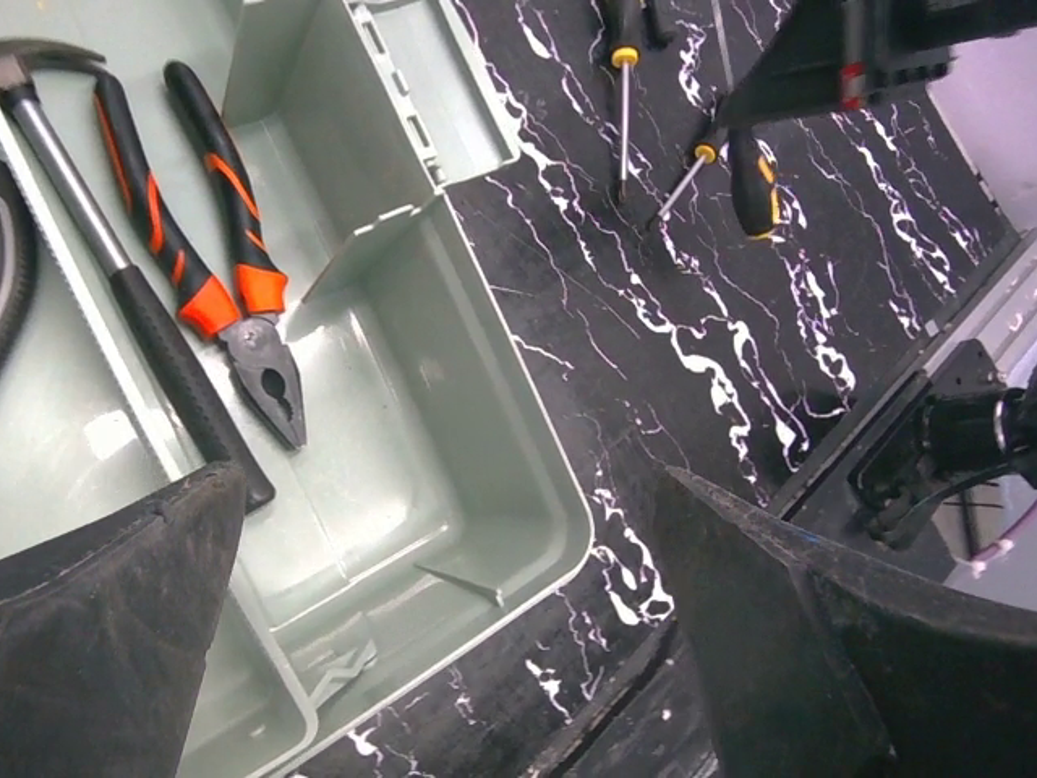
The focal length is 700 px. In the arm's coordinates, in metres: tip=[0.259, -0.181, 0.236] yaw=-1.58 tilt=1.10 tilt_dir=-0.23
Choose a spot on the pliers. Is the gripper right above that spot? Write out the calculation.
Pliers: pixel (209, 312)
Where the gripper would land: (277, 504)
Offset right in the image ≈ -0.038 m
Offset up in the image ≈ 0.089 m
Image right, in the arm's axes = (cos(yaw), sin(yaw)) = (cos(-1.58), sin(-1.58)) = (-0.009, -1.000)
Image up, in the arm's axes = (-sin(yaw), cos(yaw)) = (1.000, -0.009)
Move = offset right × image right + offset up × image up = -0.038 × (-0.009, -1.000) + 0.089 × (1.000, -0.009) = (0.089, 0.037) m
Target = tip + move = (0.259, -0.181) + (0.089, 0.037) = (0.348, -0.144) m
Length of the move = √(0.089² + 0.037²) = 0.096 m
Lined up (within 0.02 m)? 0.096 ≥ 0.02, so no
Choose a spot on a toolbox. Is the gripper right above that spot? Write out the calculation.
Toolbox: pixel (425, 527)
Where the gripper would land: (277, 504)
Offset right in the image ≈ 0.078 m
Offset up in the image ≈ -0.011 m
Image right, in the arm's axes = (cos(yaw), sin(yaw)) = (cos(-1.58), sin(-1.58)) = (-0.009, -1.000)
Image up, in the arm's axes = (-sin(yaw), cos(yaw)) = (1.000, -0.009)
Move = offset right × image right + offset up × image up = 0.078 × (-0.009, -1.000) + (-0.011) × (1.000, -0.009) = (-0.012, -0.078) m
Target = tip + move = (0.259, -0.181) + (-0.012, -0.078) = (0.247, -0.259) m
Length of the move = √((-0.012)² + (-0.078)²) = 0.079 m
Lined up (within 0.02 m)? 0.079 ≥ 0.02, so no
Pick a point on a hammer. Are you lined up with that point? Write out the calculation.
Hammer: pixel (13, 55)
Where the gripper would land: (277, 504)
Offset right in the image ≈ -0.130 m
Offset up in the image ≈ 0.199 m
Image right, in the arm's axes = (cos(yaw), sin(yaw)) = (cos(-1.58), sin(-1.58)) = (-0.009, -1.000)
Image up, in the arm's axes = (-sin(yaw), cos(yaw)) = (1.000, -0.009)
Move = offset right × image right + offset up × image up = -0.130 × (-0.009, -1.000) + 0.199 × (1.000, -0.009) = (0.200, 0.128) m
Target = tip + move = (0.259, -0.181) + (0.200, 0.128) = (0.459, -0.053) m
Length of the move = √(0.200² + 0.128²) = 0.237 m
Lined up (within 0.02 m)? 0.237 ≥ 0.02, so no
